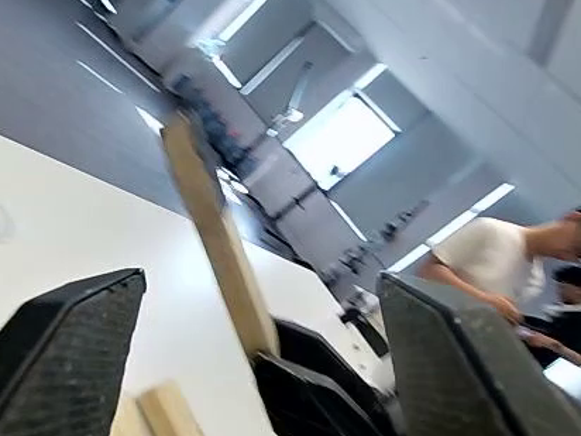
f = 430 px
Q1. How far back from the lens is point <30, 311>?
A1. about 65 mm

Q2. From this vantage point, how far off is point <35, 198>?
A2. about 425 mm

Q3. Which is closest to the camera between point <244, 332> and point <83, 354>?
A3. point <83, 354>

